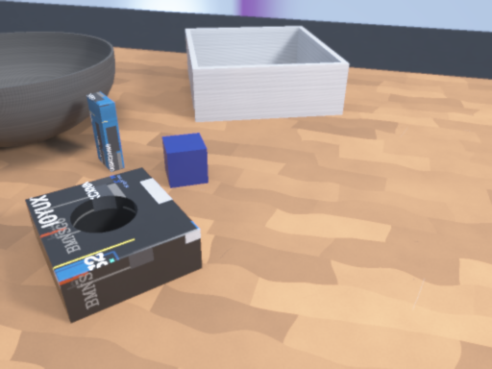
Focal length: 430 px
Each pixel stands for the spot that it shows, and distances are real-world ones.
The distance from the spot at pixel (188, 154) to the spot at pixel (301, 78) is 6 inches.
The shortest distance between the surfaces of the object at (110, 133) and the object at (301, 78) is 3 inches.
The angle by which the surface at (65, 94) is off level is 83°.
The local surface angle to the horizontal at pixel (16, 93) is 89°.
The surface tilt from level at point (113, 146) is 90°.
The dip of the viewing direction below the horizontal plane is 31°.
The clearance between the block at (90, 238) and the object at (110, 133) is 2 inches.
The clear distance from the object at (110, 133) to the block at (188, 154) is 1 inch.
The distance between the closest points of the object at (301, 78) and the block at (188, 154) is 3 inches.
